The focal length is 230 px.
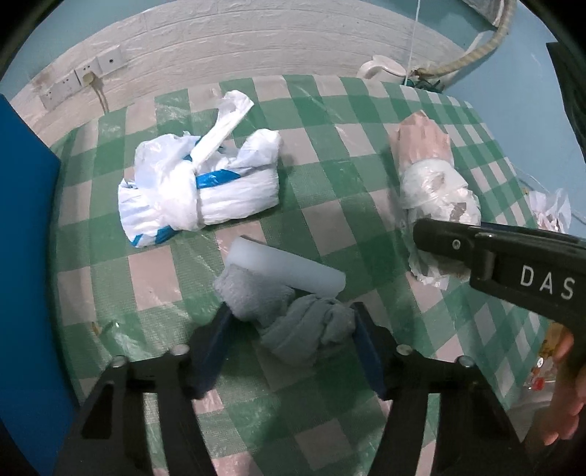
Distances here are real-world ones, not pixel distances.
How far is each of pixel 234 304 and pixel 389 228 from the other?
12.5 centimetres

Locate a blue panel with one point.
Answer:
(22, 256)

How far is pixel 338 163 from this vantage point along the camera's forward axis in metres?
0.17

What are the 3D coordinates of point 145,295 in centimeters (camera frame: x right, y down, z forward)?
(-8.6, 2.9, 11.0)

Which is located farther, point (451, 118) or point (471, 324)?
point (451, 118)

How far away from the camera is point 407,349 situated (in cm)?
7.4

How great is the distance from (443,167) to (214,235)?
15.0cm

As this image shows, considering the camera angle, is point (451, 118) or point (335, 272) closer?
point (335, 272)

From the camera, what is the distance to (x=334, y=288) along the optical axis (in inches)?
4.93

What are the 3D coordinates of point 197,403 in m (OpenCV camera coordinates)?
(-0.054, 0.090, 0.098)

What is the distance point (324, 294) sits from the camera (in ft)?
0.41

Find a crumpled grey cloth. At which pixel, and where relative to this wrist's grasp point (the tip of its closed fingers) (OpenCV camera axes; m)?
(293,315), offset (0.001, -0.002, -0.025)

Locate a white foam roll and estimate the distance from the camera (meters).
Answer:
(289, 267), 0.123 meters

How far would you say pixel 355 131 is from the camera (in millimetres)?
179

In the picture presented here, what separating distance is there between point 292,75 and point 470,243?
201 mm

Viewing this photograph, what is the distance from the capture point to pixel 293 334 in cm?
10.1

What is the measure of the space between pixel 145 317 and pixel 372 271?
0.15 m

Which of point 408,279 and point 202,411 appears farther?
point 408,279

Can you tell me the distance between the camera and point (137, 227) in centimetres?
10.6

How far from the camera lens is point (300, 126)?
167 millimetres
